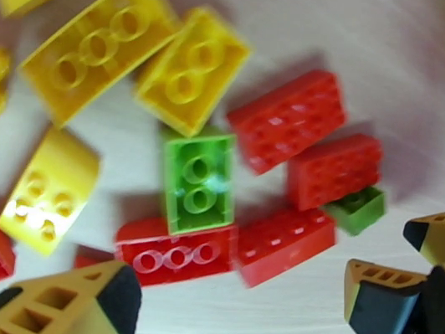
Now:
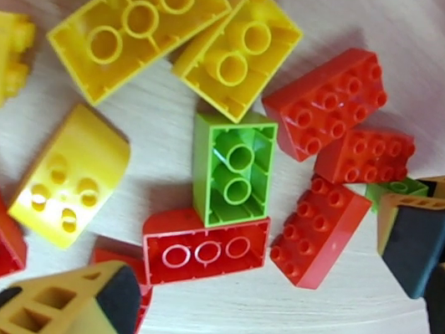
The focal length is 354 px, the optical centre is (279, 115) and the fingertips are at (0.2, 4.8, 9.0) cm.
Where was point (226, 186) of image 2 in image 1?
[187, 196]
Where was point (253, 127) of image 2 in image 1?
[208, 141]
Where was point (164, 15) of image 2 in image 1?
[119, 42]
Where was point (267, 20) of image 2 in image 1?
[219, 38]
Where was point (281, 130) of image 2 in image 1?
[240, 143]
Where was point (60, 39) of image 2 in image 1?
[30, 69]
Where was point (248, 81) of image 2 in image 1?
[202, 98]
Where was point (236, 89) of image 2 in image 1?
[190, 107]
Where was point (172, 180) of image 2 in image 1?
[141, 191]
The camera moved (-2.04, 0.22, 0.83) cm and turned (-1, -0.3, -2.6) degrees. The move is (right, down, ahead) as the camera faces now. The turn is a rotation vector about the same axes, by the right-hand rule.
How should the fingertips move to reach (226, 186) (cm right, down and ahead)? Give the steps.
Match in image 1: (187, 196)
Lens distortion: too large to triangulate
Estimated depth ~ 15.1 cm
Right of the camera = (x - centre x) * depth / focal length = (226 - 279) * 15.1 / 354 = -2.3 cm
Down from the camera = (y - centre y) * depth / focal length = (186 - 115) * 15.1 / 354 = 3.0 cm
Offset = (right, down, depth) - fingertips = (-2.3, 3.0, 15.1) - (0.2, 4.8, 9.0) = (-2.5, -1.8, 6.1) cm
Between the fingers? no
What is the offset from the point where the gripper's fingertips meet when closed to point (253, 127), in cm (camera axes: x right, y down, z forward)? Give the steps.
Match in image 1: (208, 141)
Lens distortion: small
Corrected for the turn = (208, 141) rotated by (1, 0.3, 2.6) degrees = (209, 132)
Shift in x = 209 - 253 = -44 px
Pixels from centre = 209 - 279 = -70 px
Depth = (focal length * move right - pixels from centre * move ahead) / shift = (354 * (-2.04) - (-70) * 0.83) / (-44) = (-722.16 - (-58.1)) / (-44) = -664.06 / (-44) = 15.1 cm
Right of the camera = (x - centre x) * depth / focal length = (253 - 279) * 15.1 / 354 = -1.1 cm
Down from the camera = (y - centre y) * depth / focal length = (127 - 115) * 15.1 / 354 = 0.5 cm
Offset = (right, down, depth) - fingertips = (-1.1, 0.5, 15.1) - (0.2, 4.8, 9.0) = (-1.3, -4.3, 6.1) cm
Between the fingers? no
